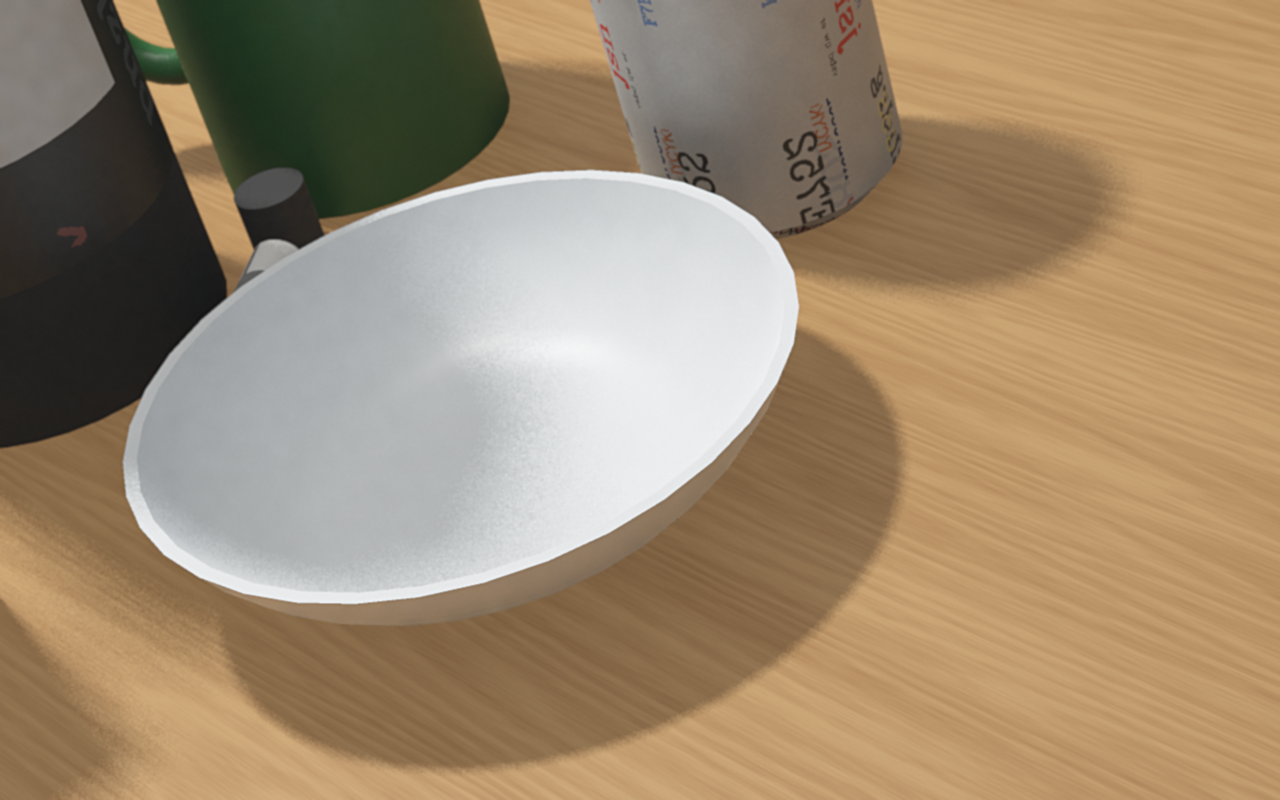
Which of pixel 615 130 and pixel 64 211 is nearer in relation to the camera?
pixel 64 211

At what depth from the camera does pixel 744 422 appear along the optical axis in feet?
1.762

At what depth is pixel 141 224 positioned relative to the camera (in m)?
0.649

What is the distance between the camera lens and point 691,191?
609mm

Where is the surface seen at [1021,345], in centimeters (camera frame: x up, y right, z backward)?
(1.2, 8.1, -59.1)

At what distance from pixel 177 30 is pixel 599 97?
0.110 m

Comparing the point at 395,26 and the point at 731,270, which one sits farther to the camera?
the point at 395,26

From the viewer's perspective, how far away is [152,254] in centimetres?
65.3

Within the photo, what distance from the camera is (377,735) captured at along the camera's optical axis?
0.542 m

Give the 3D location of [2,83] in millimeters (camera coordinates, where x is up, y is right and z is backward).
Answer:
(69, -140, -610)

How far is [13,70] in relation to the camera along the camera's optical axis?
61.1cm

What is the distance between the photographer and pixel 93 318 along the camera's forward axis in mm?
645

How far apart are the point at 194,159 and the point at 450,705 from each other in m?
0.254

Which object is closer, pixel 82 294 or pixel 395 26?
pixel 82 294

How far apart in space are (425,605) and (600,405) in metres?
0.095

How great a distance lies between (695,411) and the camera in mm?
589

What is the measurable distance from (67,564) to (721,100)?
0.583ft

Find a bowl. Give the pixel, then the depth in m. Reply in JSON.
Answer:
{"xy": [464, 398], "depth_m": 0.620}
